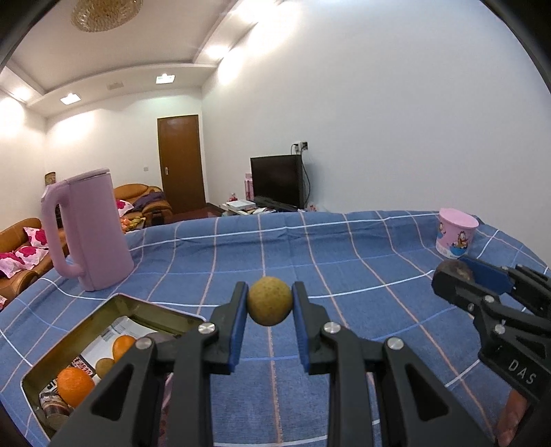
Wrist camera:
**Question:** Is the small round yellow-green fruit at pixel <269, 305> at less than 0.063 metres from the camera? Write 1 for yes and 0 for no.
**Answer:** 0

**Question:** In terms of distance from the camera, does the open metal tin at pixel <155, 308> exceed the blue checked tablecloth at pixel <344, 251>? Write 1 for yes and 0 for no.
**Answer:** 0

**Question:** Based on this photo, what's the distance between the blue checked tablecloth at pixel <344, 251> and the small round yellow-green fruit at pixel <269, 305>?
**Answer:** 0.32 metres or so.

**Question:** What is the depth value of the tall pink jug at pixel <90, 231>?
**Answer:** Estimated at 0.27 metres.

